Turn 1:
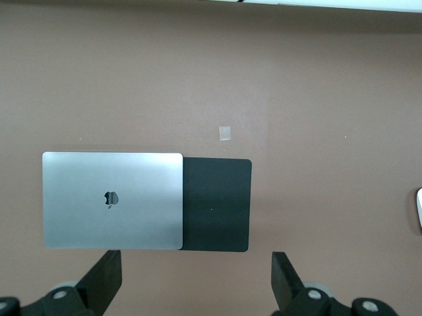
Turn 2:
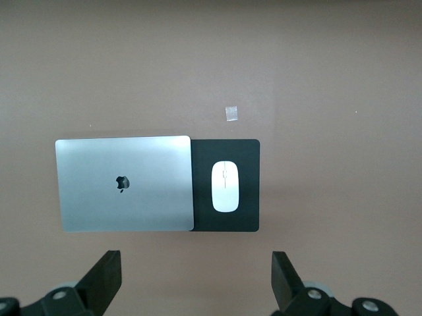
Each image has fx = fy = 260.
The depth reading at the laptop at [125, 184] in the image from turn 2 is 56.0 cm.
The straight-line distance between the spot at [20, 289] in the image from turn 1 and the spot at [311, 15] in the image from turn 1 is 88.2 cm.
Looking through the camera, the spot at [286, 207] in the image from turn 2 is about 56.5 cm away.
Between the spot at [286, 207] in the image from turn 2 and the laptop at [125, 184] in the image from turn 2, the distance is 35.7 cm.
